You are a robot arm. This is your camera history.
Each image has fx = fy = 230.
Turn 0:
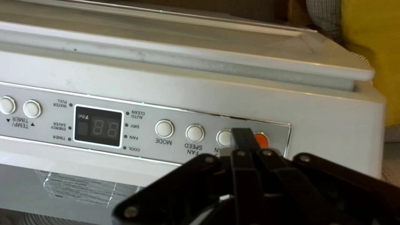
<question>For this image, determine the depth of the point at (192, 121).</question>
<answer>190 millimeters.</answer>
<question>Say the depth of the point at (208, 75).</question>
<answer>191 millimeters.</answer>
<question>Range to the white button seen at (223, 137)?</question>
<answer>190 millimeters.</answer>
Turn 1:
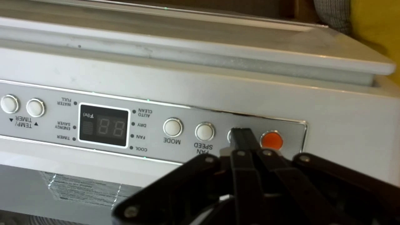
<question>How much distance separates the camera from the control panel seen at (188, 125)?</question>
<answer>182 millimeters.</answer>
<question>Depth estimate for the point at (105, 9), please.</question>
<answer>297 millimeters.</answer>
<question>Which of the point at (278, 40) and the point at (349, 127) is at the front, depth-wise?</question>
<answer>The point at (349, 127).</answer>
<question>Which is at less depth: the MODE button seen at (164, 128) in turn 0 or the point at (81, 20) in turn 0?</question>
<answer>The MODE button seen at (164, 128) in turn 0.</answer>
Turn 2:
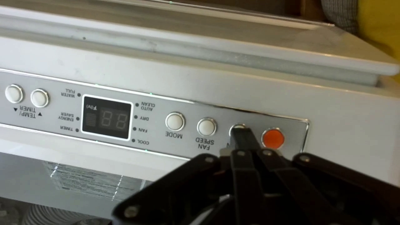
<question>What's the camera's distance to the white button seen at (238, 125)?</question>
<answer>180 millimeters.</answer>
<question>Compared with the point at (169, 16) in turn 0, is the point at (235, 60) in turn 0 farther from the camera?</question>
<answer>No.</answer>
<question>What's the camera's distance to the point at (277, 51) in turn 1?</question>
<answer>177 millimeters.</answer>
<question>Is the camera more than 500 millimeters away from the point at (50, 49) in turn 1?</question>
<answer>No.</answer>
